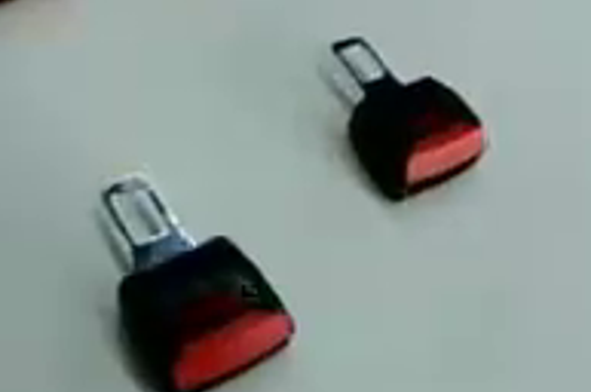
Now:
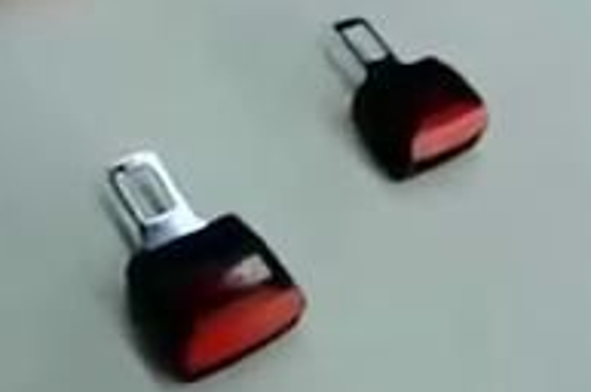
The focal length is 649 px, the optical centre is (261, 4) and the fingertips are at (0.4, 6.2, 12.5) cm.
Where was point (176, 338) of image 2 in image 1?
[166, 358]
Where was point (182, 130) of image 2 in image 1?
[177, 149]
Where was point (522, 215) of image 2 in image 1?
[519, 234]
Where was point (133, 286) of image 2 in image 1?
[125, 306]
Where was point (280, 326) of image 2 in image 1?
[269, 347]
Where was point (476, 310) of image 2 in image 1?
[469, 329]
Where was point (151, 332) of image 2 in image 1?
[142, 351]
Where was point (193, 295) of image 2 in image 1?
[183, 316]
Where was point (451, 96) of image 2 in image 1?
[449, 117]
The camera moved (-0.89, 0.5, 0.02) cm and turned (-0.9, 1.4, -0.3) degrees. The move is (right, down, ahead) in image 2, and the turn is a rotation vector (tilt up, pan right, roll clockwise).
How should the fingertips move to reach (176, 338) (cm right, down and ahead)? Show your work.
In image 1: (166, 358)
Lens distortion: too large to triangulate
Depth by eye ~ 18.7 cm
Right of the camera ~ -2.7 cm
Down from the camera ~ 10.7 cm
From the fingertips = (right, down, depth) - fingertips = (-2.7, 10.7, 18.7) - (0.4, 6.2, 12.5) = (-3.1, 4.5, 6.2) cm
Between the fingers? no
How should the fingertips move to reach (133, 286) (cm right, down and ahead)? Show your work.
In image 1: (125, 306)
Lens distortion: too large to triangulate
Depth by eye ~ 20.4 cm
Right of the camera ~ -4.4 cm
Down from the camera ~ 9.6 cm
From the fingertips = (right, down, depth) - fingertips = (-4.4, 9.6, 20.4) - (0.4, 6.2, 12.5) = (-4.8, 3.4, 7.9) cm
Between the fingers? no
